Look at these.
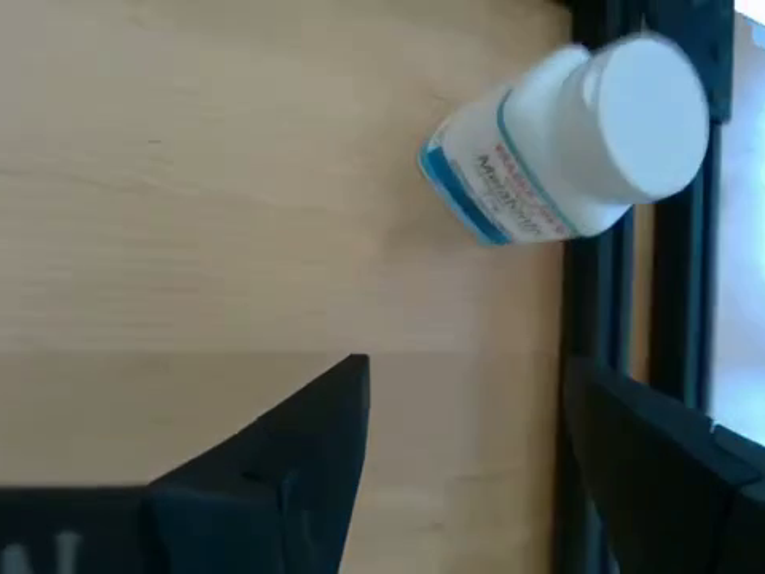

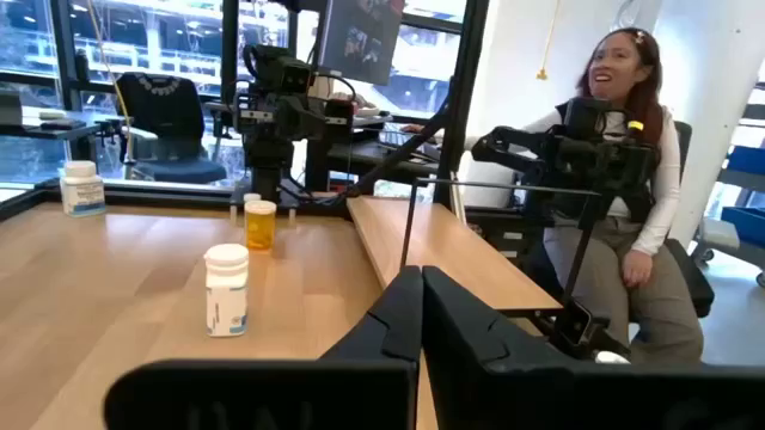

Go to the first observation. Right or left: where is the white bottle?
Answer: right
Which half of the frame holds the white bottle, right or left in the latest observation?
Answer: left
